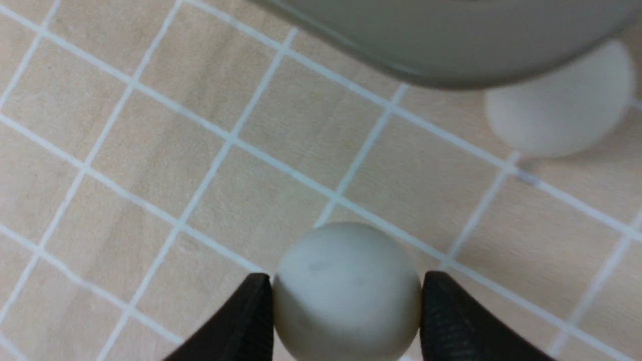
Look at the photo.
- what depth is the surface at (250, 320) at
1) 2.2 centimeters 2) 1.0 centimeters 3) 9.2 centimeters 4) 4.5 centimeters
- 3
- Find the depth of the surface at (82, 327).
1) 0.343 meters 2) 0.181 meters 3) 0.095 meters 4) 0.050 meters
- 2
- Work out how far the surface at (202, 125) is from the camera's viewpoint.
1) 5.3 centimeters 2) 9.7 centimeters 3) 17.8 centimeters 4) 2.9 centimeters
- 3
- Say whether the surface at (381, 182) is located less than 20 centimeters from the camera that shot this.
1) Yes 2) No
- 1
